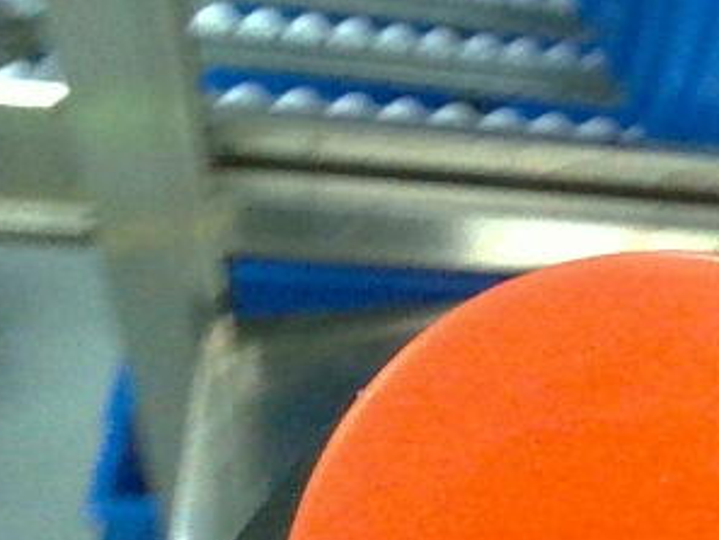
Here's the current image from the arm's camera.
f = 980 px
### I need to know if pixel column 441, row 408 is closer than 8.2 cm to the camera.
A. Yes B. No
A

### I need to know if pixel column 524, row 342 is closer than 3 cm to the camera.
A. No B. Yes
A

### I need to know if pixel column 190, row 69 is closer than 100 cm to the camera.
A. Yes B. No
A

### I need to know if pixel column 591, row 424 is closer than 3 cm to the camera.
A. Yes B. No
B

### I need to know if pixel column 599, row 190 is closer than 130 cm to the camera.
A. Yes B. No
A

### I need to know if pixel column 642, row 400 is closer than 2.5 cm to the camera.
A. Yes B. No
B

